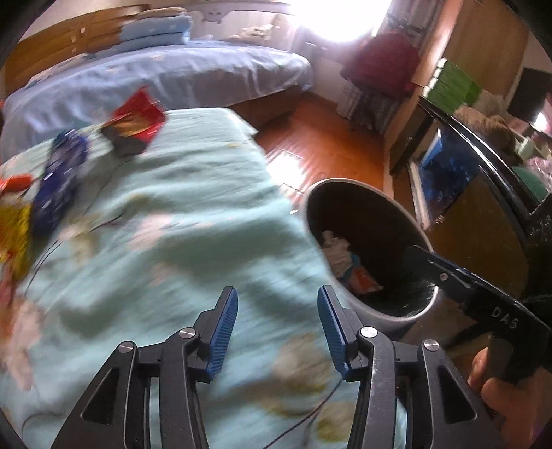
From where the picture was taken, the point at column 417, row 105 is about 104.5 centimeters away.
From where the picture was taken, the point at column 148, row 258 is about 12.5 centimeters away.
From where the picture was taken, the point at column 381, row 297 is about 28.3 centimeters away.
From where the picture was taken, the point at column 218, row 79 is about 60.7 centimeters away.
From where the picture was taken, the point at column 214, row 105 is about 67.4 centimeters away.
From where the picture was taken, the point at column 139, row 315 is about 10.3 centimeters away.
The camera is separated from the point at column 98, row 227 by 13.0 centimeters.
